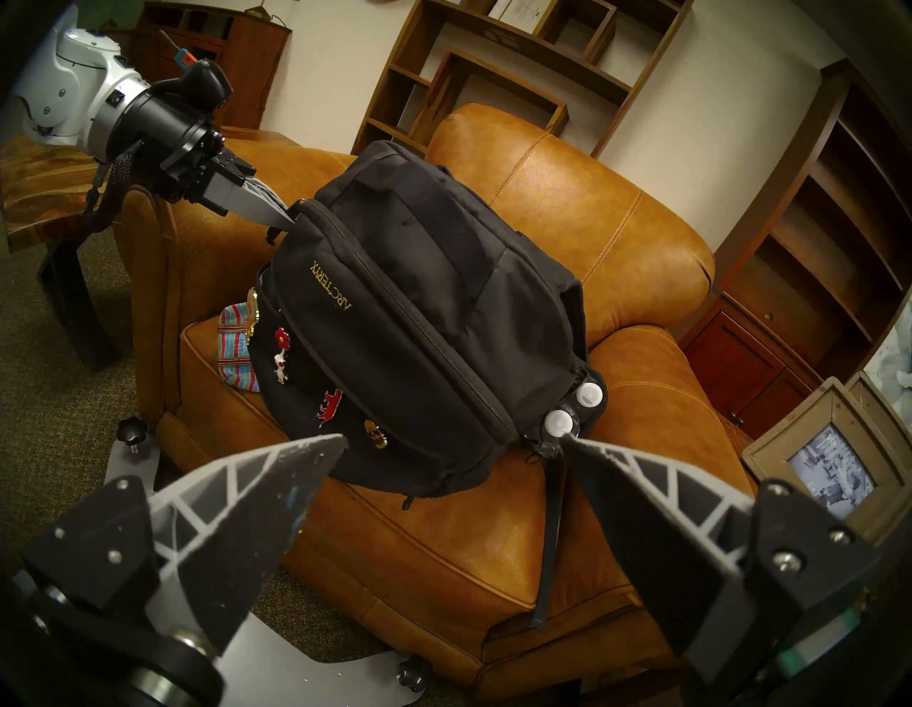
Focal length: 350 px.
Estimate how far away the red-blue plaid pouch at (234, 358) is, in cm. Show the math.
Physical size ≈ 9.4 cm
Edge pixels: (227, 307), (239, 388)
Size in the image = sqrt((239 - 227)^2 + (388 - 307)^2) = 82 px
Depth = focal length * physical size / size in the image = 350 * 9.4 / 82 = 40.1 cm
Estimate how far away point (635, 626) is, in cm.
31.6
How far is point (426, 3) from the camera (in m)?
1.378
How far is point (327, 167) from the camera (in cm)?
58.4
